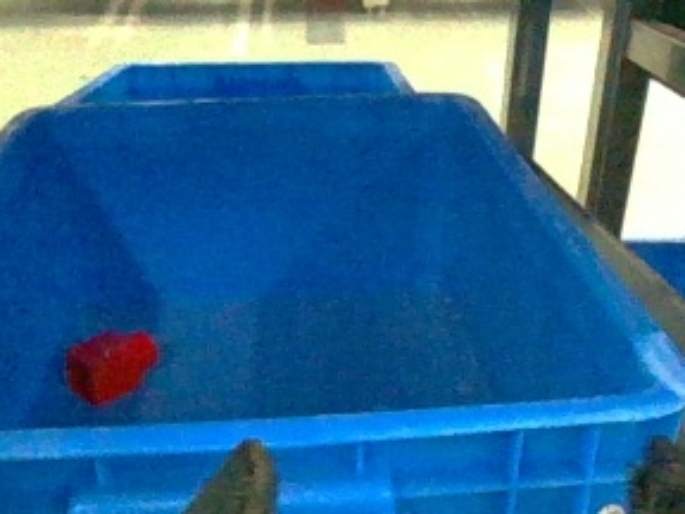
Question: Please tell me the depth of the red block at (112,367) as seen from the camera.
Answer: approx. 61.9 centimetres

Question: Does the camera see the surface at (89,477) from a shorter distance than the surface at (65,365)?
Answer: yes

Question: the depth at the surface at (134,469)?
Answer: approx. 30.2 centimetres

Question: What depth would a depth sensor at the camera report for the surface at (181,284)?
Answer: approx. 74.2 centimetres

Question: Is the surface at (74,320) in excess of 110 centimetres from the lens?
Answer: no

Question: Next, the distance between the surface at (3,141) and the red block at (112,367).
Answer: approx. 16.2 centimetres

